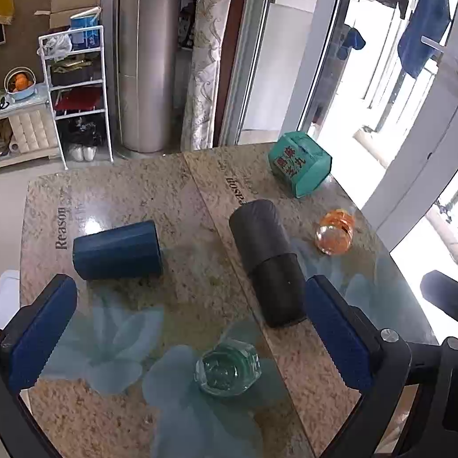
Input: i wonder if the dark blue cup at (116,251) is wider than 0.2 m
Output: No.
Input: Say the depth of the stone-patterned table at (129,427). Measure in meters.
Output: Roughly 0.222 m from the viewpoint.
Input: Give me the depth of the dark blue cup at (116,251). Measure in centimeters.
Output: 31.6 cm.
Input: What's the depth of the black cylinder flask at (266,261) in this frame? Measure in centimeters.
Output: 32.4 cm or so.
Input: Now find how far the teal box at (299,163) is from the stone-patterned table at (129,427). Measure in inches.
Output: Roughly 18.5 in.
